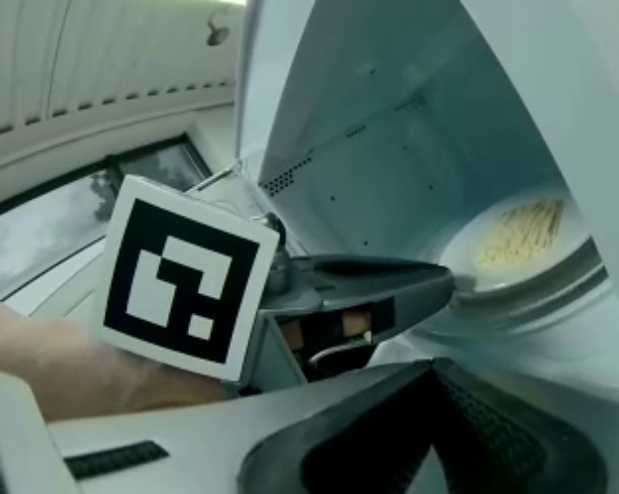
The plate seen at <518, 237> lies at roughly 180 millimeters from the camera.
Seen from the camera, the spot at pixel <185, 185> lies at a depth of 3309 millimeters.
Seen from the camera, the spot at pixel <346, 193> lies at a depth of 340 millimeters.
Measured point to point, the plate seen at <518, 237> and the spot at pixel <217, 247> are 193 millimeters apart.
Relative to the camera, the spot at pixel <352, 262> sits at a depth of 194 millimeters.
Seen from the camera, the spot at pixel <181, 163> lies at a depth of 3366 millimeters.
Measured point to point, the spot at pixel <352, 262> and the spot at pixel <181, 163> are 3597 millimeters apart.
